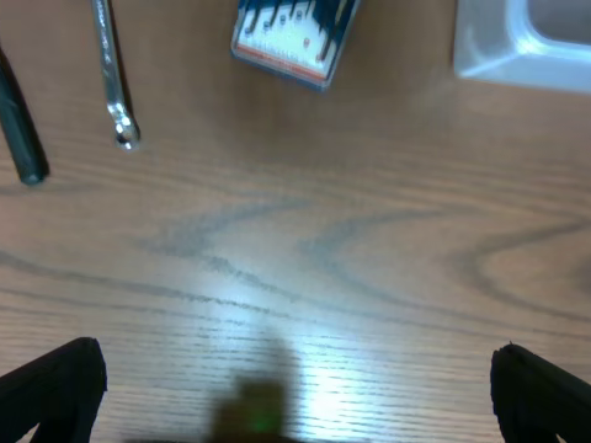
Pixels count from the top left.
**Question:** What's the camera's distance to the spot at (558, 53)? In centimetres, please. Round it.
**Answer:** 19 centimetres

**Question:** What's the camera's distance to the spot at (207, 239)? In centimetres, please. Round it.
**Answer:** 29 centimetres

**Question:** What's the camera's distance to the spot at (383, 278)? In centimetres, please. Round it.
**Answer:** 29 centimetres

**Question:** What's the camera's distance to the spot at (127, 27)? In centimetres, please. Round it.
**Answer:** 27 centimetres

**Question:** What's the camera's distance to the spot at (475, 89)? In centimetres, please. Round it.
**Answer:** 28 centimetres

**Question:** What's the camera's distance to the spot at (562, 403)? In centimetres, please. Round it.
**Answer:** 7 centimetres

